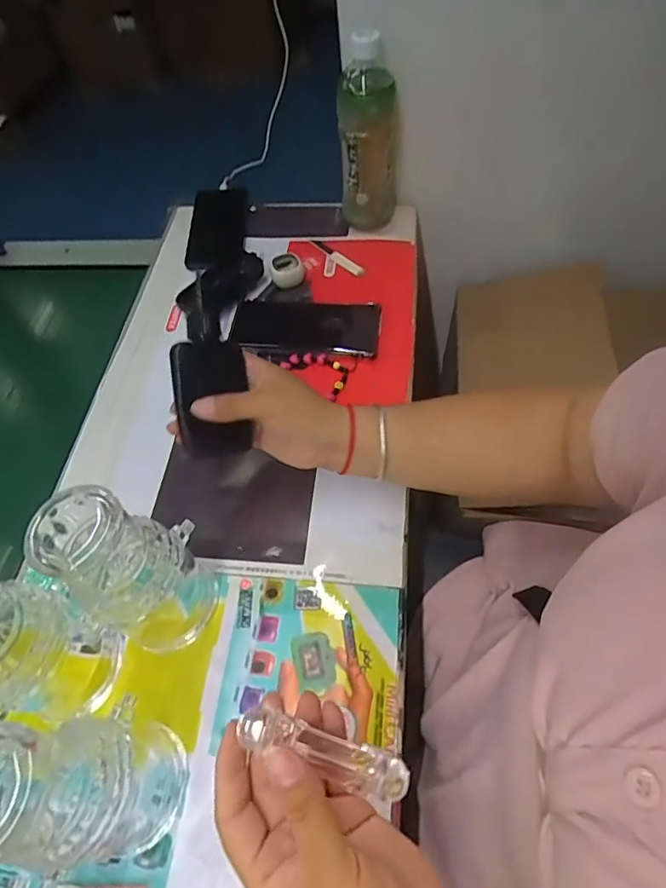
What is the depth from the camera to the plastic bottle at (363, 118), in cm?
58.9
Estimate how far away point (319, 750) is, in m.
0.25
